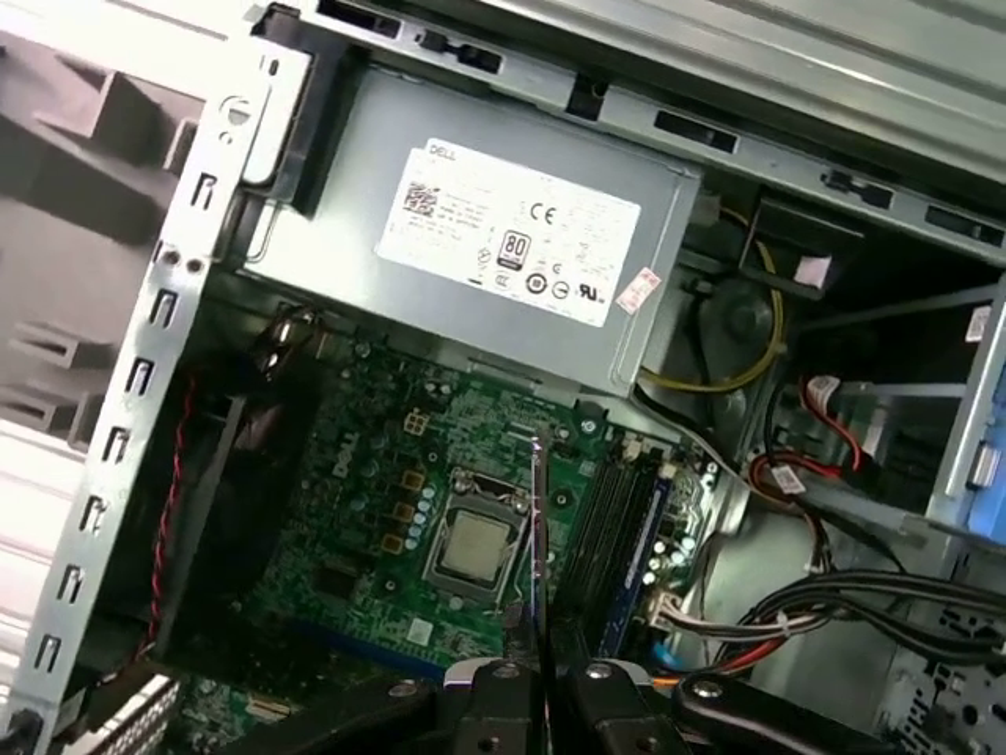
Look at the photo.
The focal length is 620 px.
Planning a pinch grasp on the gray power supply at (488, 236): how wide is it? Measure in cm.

7.9

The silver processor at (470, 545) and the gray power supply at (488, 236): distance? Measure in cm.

19.2

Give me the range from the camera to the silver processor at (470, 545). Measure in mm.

339

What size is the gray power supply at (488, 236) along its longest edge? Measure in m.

0.115

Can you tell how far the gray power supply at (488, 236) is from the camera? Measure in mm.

204

